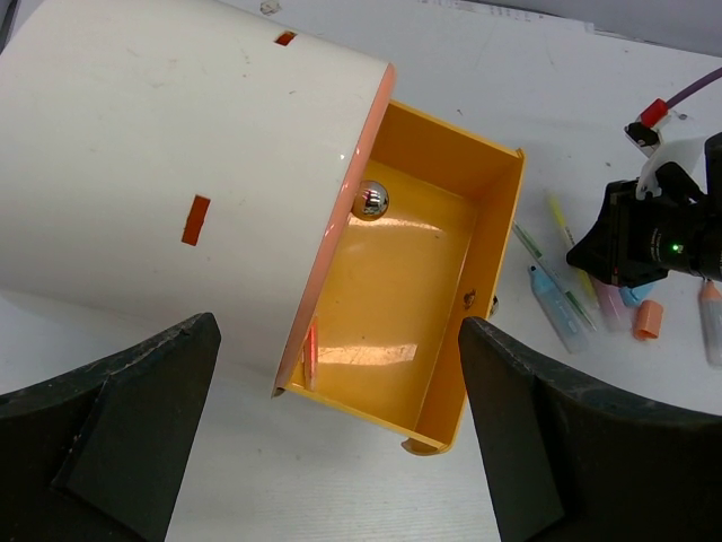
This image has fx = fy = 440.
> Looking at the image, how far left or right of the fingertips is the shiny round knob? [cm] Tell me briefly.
Roughly 1.6 cm to the right for the shiny round knob.
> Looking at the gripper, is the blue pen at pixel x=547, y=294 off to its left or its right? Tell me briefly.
I'd say right.
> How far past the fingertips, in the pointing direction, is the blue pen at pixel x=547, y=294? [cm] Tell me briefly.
Still 21.1 cm.
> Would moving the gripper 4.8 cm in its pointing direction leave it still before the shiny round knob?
Yep.
